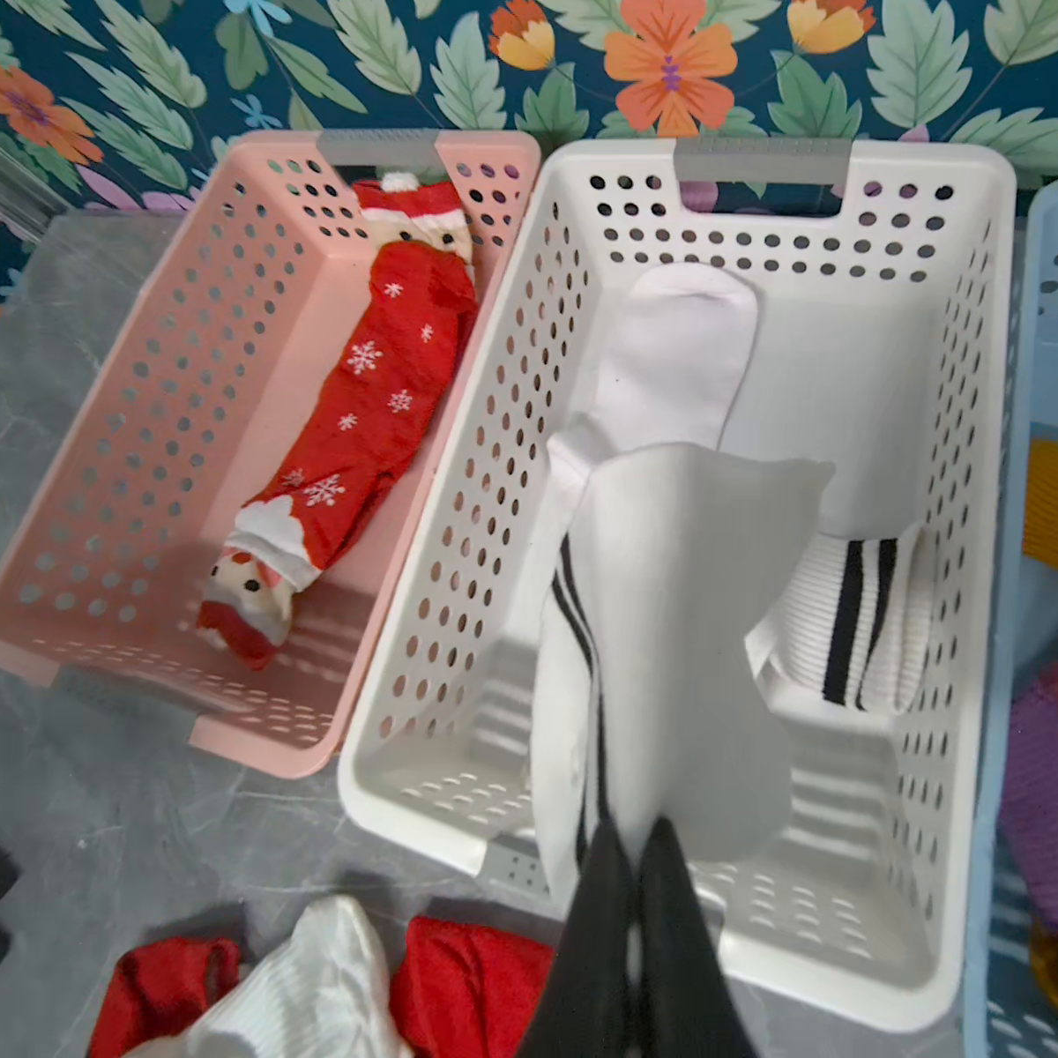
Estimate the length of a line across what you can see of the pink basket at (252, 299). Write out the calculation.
Physical size ≈ 29.2 cm
Edges: (144, 717), (353, 132)
Size in pixels = √((353 - 144)² + (717 - 132)²) = 621 px
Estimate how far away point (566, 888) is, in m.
0.113
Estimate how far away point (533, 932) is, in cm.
26.5
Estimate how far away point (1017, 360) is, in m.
0.217
